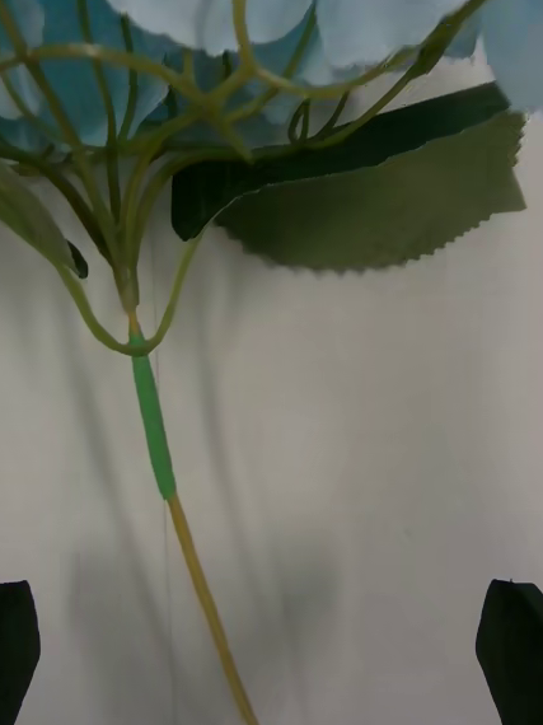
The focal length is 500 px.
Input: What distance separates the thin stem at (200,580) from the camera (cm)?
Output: about 13 centimeters
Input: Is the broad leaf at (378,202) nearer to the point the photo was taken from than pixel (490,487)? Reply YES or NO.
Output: YES
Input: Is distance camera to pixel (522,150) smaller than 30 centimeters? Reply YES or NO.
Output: YES
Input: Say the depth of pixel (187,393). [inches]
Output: about 5 inches
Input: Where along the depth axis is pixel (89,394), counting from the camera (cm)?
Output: about 13 centimeters
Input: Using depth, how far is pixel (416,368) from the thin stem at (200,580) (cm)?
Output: about 9 centimeters
